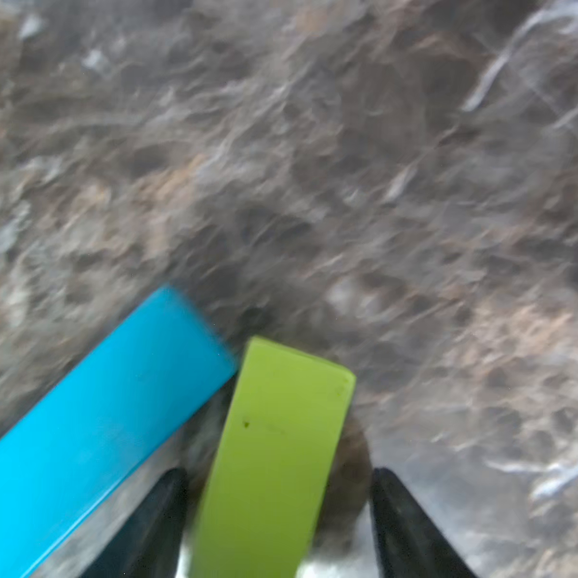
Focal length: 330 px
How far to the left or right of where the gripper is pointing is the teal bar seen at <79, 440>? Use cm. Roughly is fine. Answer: Left: 5 cm
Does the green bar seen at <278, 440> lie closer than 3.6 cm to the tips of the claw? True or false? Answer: True
